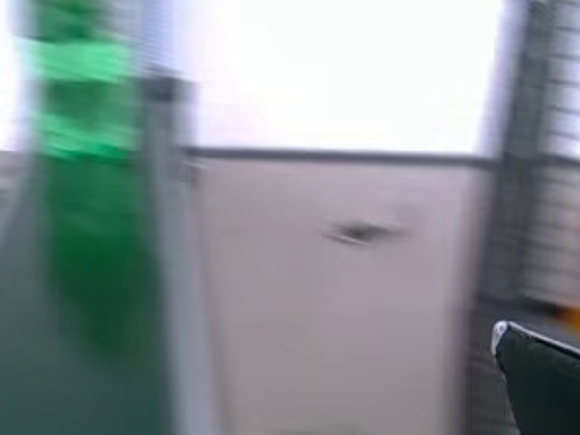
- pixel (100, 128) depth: 48.3 centimeters
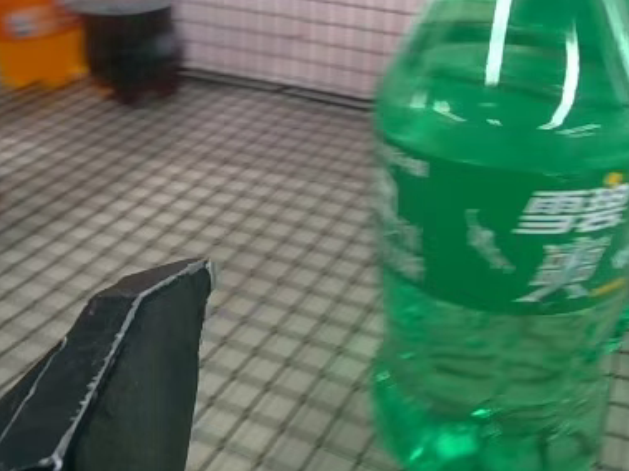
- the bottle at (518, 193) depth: 11.9 centimeters
